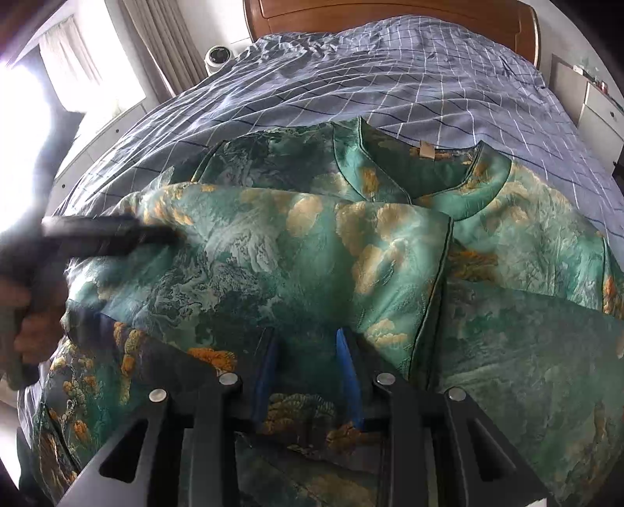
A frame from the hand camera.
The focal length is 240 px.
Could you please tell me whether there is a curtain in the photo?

Yes, there is

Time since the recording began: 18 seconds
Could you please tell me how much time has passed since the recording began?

18 seconds

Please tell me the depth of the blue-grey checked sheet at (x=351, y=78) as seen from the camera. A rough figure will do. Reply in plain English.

That's 0.40 m.

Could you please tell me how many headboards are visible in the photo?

One

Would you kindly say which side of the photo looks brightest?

The left side

